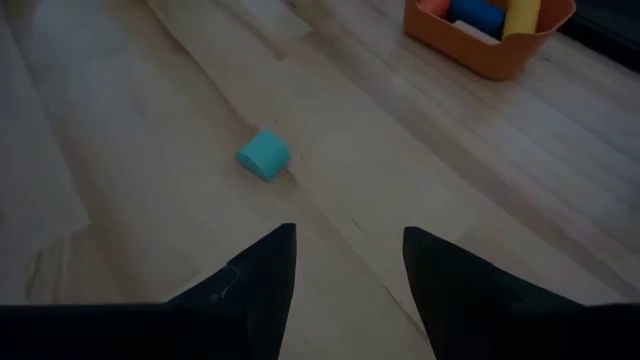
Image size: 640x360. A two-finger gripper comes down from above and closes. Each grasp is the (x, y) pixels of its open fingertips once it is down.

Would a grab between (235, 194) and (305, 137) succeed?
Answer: Yes

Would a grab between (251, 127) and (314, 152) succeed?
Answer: No

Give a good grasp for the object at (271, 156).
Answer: [[242, 144], [289, 174]]

